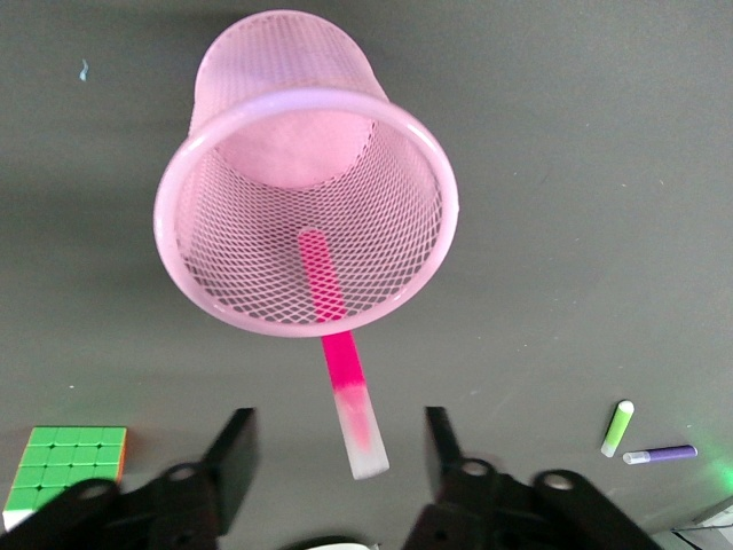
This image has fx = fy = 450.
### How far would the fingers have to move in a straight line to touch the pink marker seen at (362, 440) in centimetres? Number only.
0.8

